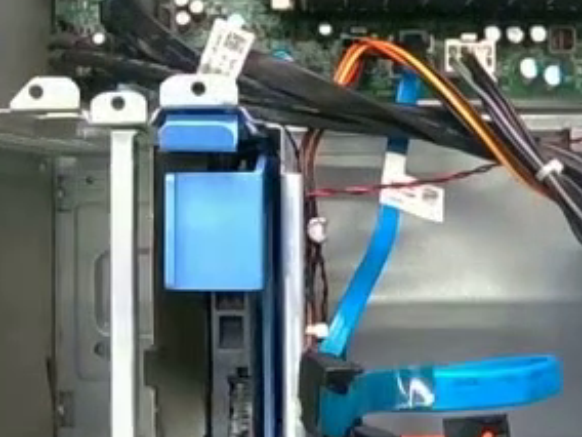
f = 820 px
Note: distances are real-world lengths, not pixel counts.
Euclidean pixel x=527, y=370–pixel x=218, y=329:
3 inches
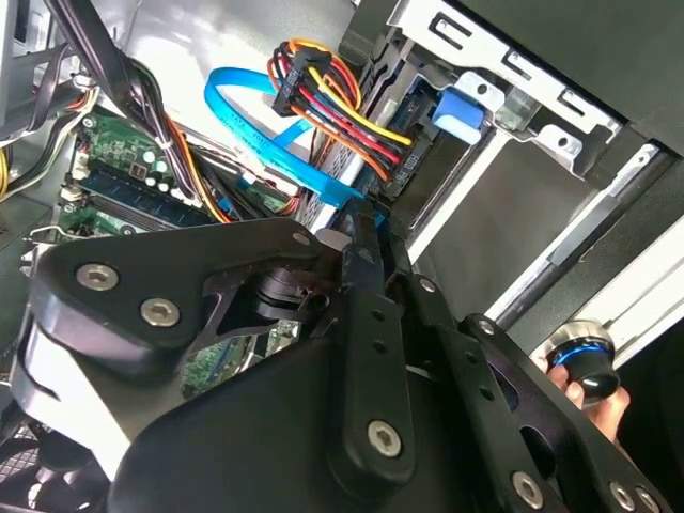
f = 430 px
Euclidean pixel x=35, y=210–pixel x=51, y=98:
6 inches
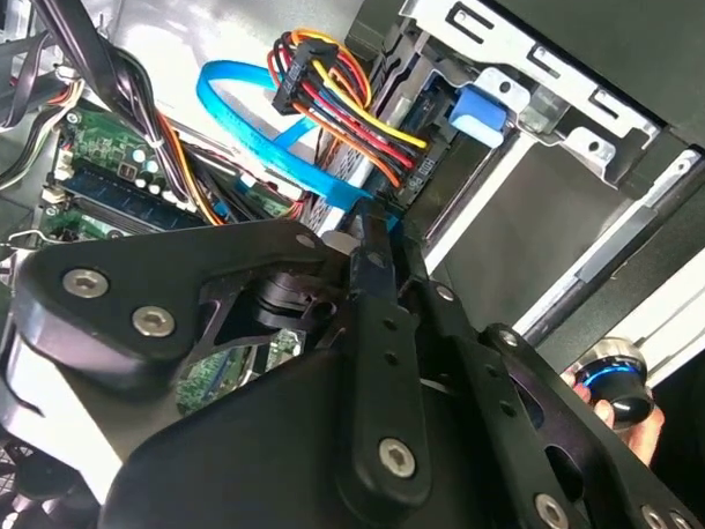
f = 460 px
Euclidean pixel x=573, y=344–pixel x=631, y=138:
3 inches
